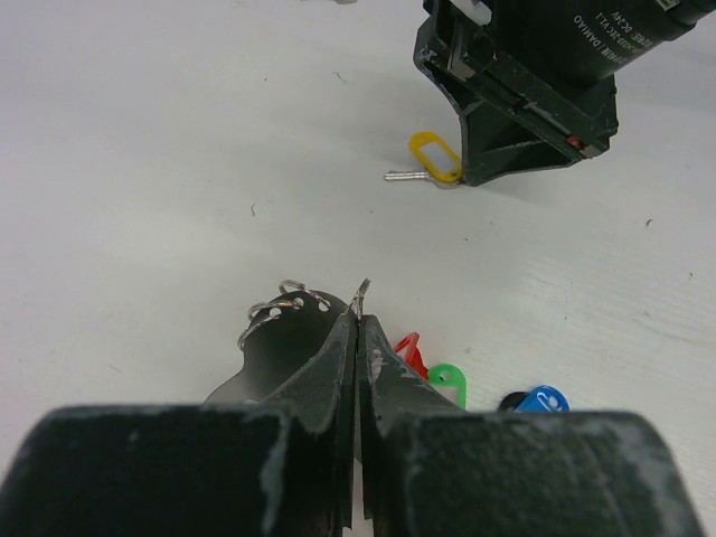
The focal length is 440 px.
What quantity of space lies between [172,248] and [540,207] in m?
0.23

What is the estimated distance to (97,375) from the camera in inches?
9.31

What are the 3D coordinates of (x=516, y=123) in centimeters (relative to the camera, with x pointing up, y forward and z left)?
(7.3, 22.1, -7.7)

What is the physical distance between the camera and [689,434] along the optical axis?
21.1cm

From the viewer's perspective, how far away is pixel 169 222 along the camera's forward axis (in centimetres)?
28.2

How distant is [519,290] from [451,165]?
0.10m

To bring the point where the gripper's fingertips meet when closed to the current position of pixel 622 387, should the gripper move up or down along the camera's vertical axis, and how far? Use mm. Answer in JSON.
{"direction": "down", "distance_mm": 43}

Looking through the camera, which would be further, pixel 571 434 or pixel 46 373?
pixel 46 373

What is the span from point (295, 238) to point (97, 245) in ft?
0.42

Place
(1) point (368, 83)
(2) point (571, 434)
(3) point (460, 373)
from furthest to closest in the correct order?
(1) point (368, 83) > (3) point (460, 373) > (2) point (571, 434)

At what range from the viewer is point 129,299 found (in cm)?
25.7

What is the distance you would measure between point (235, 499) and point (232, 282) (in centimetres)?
24.1

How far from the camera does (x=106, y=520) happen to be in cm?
2.9

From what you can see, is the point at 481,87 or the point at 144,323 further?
the point at 144,323

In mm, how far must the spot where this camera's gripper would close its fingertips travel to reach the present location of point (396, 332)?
95

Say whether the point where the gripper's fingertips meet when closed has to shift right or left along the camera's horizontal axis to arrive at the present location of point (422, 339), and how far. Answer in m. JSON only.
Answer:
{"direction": "right", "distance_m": 0.034}

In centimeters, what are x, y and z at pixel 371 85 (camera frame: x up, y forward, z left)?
(14.0, 33.5, -0.5)

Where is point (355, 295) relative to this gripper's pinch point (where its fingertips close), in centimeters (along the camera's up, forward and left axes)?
(0.3, 9.8, 0.3)

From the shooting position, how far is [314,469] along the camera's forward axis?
0.05m

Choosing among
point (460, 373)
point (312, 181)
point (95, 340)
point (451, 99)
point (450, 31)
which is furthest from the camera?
point (312, 181)

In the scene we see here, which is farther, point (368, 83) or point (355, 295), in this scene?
point (368, 83)

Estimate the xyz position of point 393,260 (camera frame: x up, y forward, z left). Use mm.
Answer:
(4, 262, -17)

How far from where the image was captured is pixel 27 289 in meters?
0.26

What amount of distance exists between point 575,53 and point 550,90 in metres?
0.01

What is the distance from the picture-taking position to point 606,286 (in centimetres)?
24.9

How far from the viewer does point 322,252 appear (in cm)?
26.7
